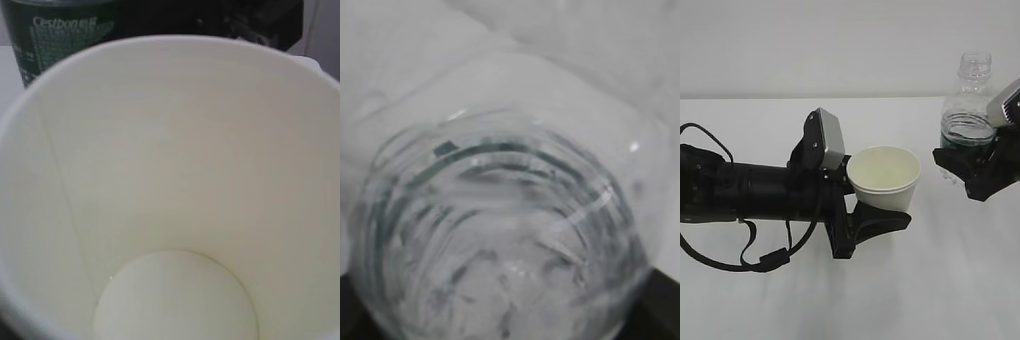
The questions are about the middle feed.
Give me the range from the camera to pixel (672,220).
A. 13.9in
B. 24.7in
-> A
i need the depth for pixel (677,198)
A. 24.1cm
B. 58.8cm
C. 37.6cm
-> C
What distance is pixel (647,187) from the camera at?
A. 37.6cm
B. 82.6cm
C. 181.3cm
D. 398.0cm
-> A
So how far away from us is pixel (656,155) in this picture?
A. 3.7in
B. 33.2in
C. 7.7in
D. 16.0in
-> D
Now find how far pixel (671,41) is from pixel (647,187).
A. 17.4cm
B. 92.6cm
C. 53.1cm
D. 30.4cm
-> A
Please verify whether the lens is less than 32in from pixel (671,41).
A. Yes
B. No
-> A
